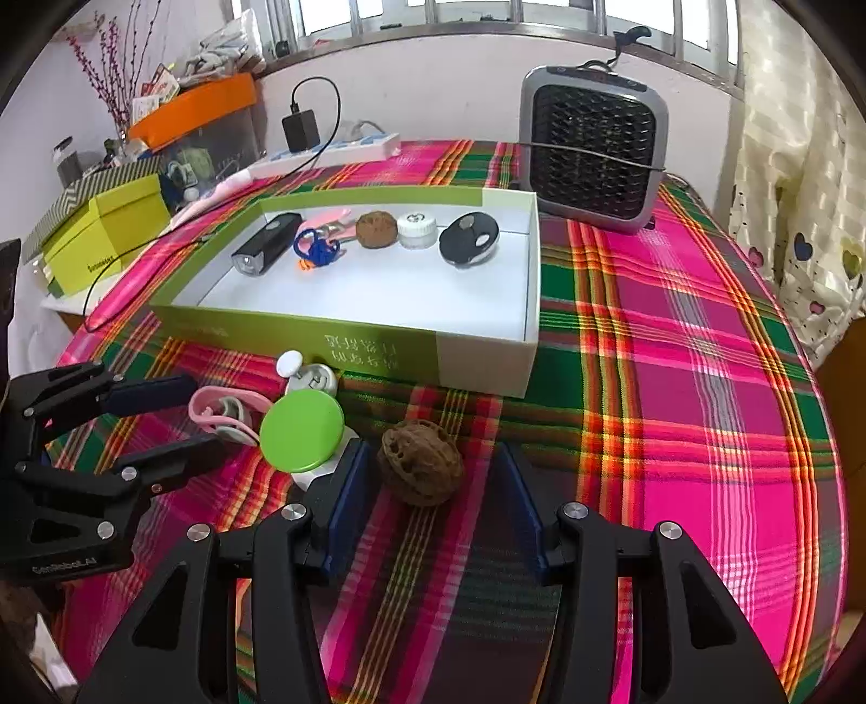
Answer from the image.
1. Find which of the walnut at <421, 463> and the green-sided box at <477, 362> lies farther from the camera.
green-sided box
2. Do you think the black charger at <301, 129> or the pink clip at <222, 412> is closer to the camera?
pink clip
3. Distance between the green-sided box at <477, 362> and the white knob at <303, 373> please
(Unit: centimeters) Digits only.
7.3
